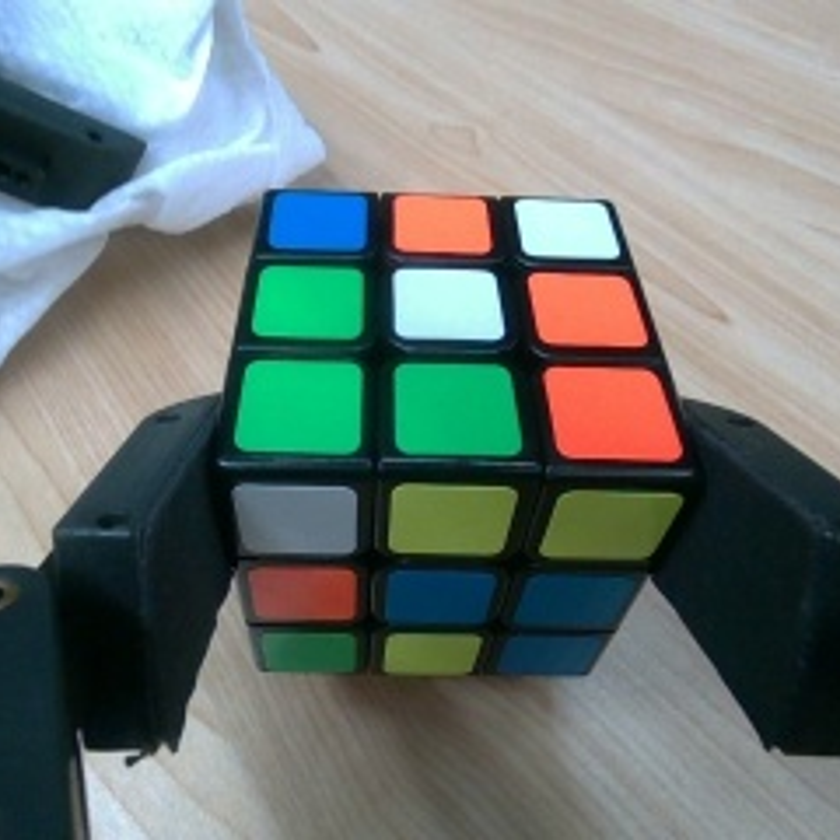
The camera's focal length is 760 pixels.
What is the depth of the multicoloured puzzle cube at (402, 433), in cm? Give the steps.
Real size: about 4.8 cm
Endpoints: (222, 428), (687, 442)
Apparent size = sqrt((687 - 222)^2 + (442 - 428)^2) = 465 px
Depth = focal length * real size / apparent size = 760 * 4.8 / 465 = 7.8 cm
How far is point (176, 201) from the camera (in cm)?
17.6
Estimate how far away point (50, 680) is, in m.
0.053
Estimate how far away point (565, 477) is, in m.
0.076
